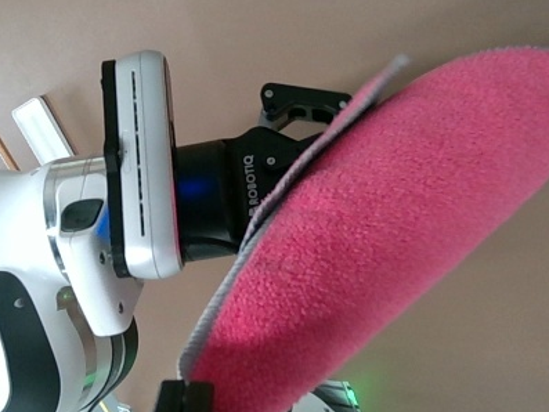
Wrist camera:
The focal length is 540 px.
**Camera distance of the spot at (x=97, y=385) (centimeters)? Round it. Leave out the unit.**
33

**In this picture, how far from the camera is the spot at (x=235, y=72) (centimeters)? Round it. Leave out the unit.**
66

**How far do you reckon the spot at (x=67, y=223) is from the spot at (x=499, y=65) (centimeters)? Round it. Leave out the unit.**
22

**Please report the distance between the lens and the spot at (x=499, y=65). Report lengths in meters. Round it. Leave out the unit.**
0.23

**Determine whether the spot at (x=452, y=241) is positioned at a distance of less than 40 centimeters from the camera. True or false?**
True.

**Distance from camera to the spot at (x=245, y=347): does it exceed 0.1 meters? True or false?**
True.

